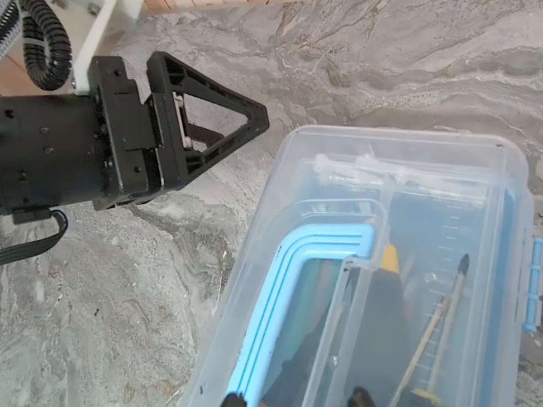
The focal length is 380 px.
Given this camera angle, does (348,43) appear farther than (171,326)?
Yes

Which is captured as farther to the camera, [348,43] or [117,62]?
[348,43]

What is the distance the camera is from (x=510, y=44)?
35.1 centimetres

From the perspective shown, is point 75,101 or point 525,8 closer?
point 75,101

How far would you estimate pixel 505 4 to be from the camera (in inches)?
14.72

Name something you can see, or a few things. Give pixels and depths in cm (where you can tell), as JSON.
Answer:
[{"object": "blue handle", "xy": [324, 241], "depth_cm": 19.7}, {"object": "black-handled screwdriver", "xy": [447, 328]}]

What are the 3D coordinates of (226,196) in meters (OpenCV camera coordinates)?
(-0.049, -0.008, 0.415)

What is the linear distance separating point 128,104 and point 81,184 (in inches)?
1.86

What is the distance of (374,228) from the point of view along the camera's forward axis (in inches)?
7.45

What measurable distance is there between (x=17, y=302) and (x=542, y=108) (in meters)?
0.603

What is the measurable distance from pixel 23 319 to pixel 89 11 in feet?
1.271

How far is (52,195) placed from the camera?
7.72 inches

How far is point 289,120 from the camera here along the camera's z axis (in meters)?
0.428

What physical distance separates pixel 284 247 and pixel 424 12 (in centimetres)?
35.2

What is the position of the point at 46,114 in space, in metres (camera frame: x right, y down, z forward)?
(-0.111, -0.041, 0.191)

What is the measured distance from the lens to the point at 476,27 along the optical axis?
1.235 feet

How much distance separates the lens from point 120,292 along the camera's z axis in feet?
1.365

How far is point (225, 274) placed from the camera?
0.370 meters
